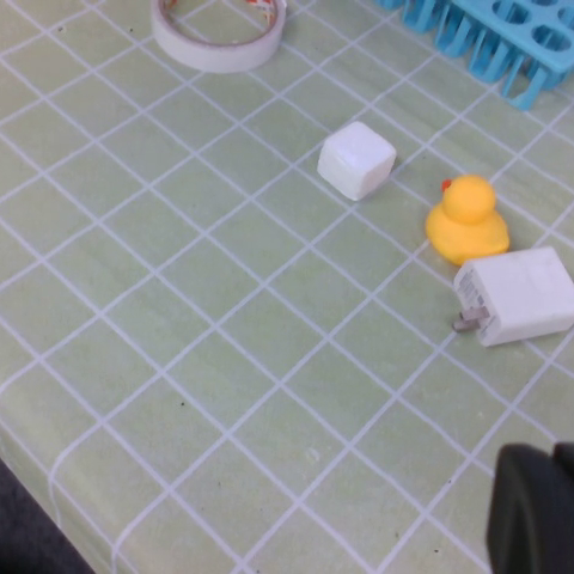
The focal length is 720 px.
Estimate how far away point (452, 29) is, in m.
0.549
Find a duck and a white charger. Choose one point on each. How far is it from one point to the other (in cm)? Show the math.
Duck: pixel (466, 230), depth ≈ 42.9 cm
White charger: pixel (517, 295), depth ≈ 40.0 cm
Offset in the image plane ≈ 4.3 cm
Depth offset = 42.9 - 40.0 = 2.9 cm
Straight-line distance = √(offset in the image plane² + depth offset²) = √(4.3² + 2.9²) = 5.2 cm
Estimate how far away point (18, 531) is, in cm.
107.7
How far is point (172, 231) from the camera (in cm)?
43.8
